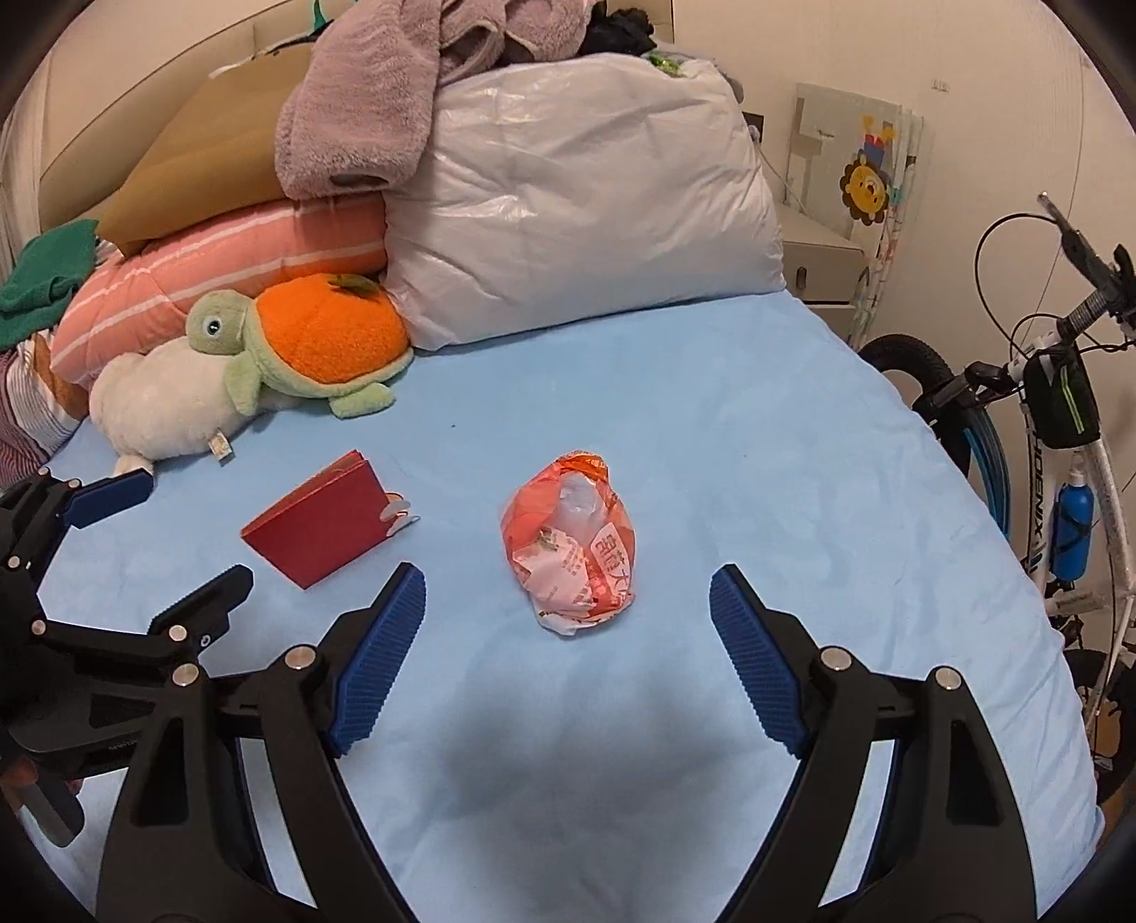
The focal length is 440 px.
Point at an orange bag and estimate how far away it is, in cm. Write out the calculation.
Location: (566, 527)
Endpoints: (539, 472), (604, 621)
Span in the image = √((604 − 539)² + (621 − 472)²) = 163 px
Physical span ≈ 8.8 cm
Depth = focal length × physical span ÷ span in the image = 440 × 8.8 ÷ 163 = 23.8 cm
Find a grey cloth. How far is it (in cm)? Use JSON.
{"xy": [353, 129], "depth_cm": 25.8}
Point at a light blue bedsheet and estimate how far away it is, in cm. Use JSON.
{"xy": [530, 777], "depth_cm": 18.2}
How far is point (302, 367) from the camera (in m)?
0.329
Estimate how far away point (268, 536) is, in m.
0.203
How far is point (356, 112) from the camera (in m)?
0.259
